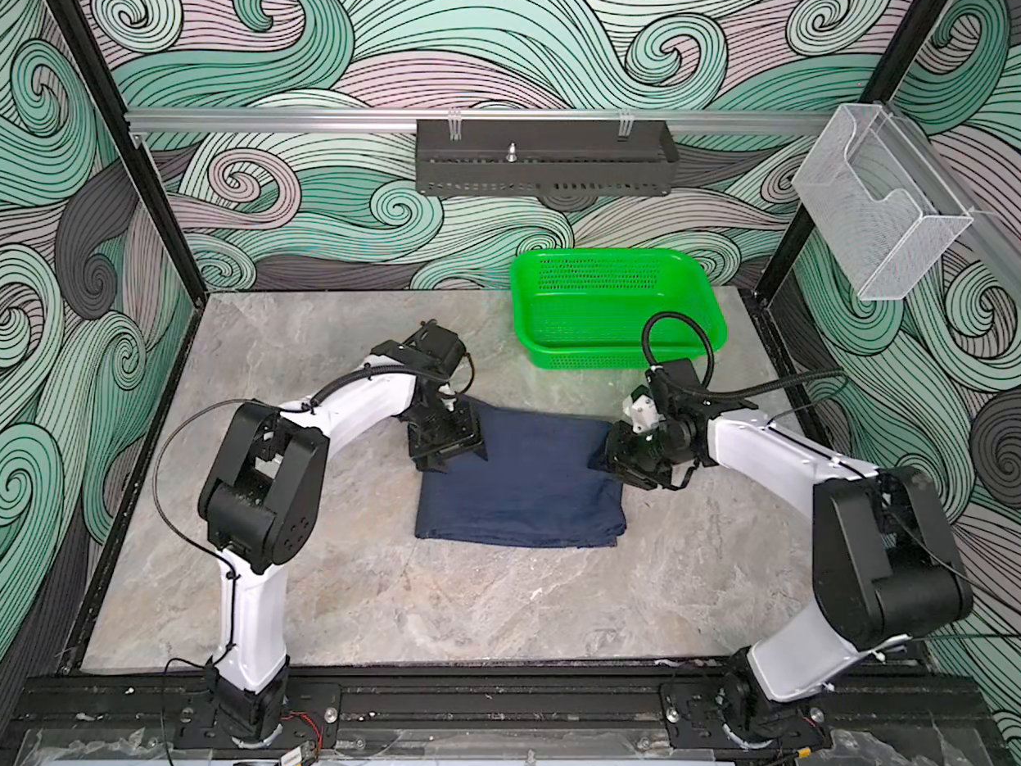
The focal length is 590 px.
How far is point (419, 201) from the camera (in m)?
1.136
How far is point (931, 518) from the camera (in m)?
0.475
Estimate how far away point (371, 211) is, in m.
1.153
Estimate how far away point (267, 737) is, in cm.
71.8
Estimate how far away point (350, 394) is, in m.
0.616
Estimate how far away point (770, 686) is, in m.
0.627
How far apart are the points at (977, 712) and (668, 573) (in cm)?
39.4
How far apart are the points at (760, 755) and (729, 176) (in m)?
0.899
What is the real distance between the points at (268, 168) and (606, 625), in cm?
93.0
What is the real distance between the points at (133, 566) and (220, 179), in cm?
66.6
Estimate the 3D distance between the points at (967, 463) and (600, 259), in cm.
65.4
